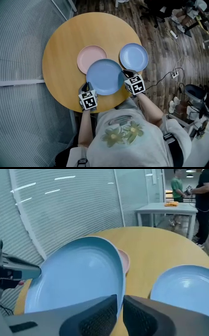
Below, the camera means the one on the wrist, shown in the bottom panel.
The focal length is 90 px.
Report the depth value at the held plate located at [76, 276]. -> 7.2 inches.
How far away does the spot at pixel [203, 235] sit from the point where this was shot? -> 42.5 inches.
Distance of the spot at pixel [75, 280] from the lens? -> 7.0 inches.
